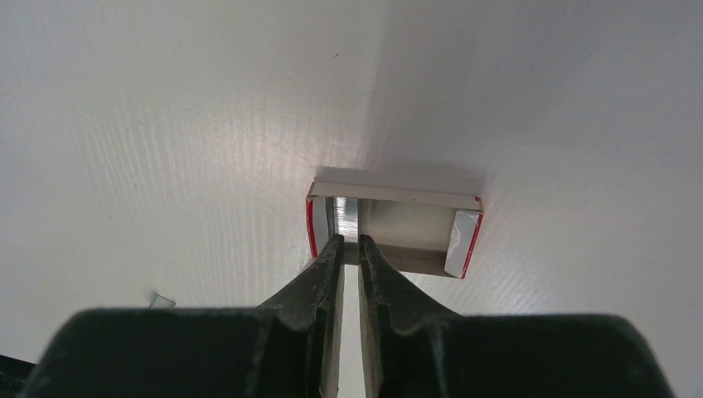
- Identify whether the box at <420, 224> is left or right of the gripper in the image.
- Right
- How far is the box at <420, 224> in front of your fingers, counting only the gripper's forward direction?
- 0.006m
